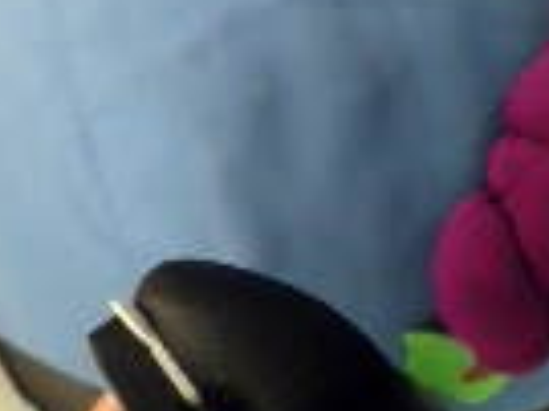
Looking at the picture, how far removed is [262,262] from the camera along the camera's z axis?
150 millimetres

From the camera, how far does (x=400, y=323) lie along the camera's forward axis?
14.0cm

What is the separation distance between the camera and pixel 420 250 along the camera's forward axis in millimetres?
127

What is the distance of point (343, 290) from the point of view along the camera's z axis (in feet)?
0.47
